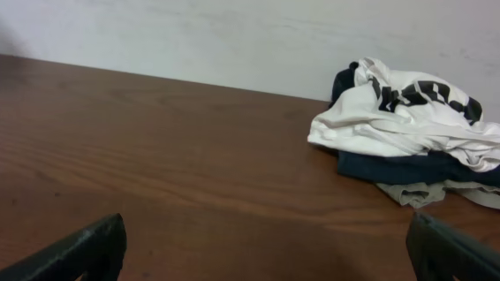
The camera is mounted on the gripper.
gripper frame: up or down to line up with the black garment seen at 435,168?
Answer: Down.
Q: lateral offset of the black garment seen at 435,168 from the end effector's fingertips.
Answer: Right by 8.4in.
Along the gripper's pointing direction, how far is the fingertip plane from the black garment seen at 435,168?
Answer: 9.3in.
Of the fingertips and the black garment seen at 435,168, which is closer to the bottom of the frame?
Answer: The fingertips.
